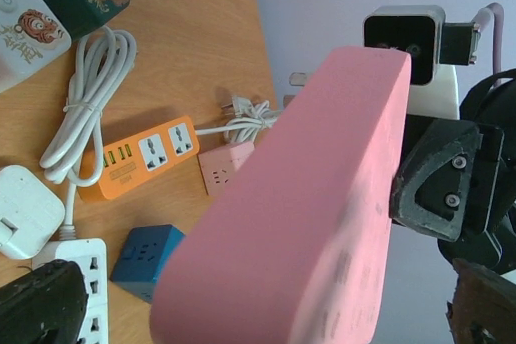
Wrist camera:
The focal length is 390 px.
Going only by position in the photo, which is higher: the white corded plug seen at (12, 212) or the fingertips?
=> The white corded plug seen at (12, 212) is higher in the photo.
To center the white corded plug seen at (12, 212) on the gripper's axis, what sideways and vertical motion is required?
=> You'd move 0.193 meters to the left and 0.103 meters down.
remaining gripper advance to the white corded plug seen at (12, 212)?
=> Close to 0.168 meters.
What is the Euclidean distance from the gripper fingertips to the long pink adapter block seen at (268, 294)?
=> roughly 0.025 meters
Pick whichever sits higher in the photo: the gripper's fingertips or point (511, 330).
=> The gripper's fingertips are higher in the photo.
